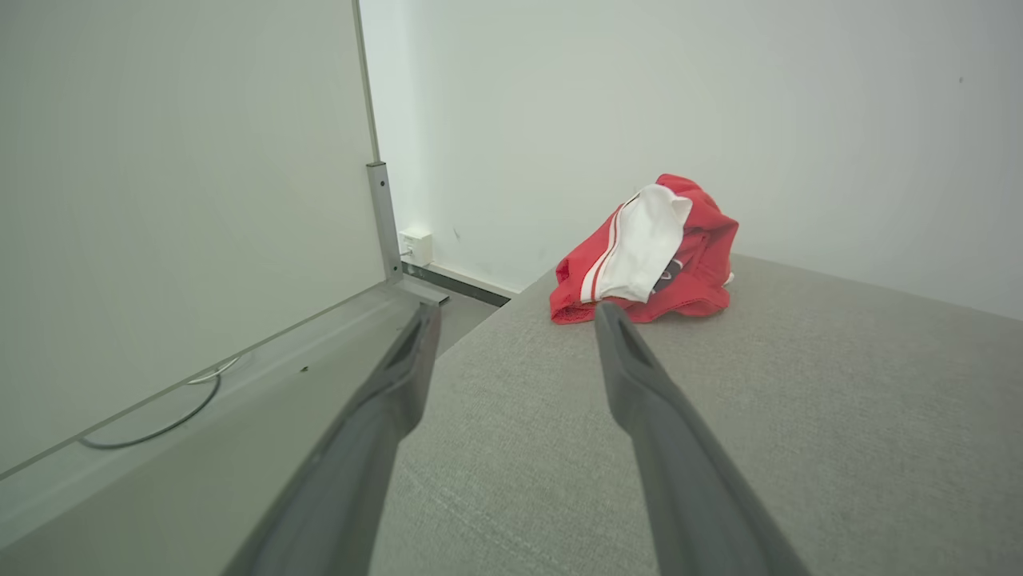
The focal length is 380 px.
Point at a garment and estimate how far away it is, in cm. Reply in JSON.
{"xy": [651, 265], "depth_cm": 32.3}
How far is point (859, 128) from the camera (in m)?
0.518
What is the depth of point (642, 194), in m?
0.355
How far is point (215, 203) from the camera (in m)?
0.633
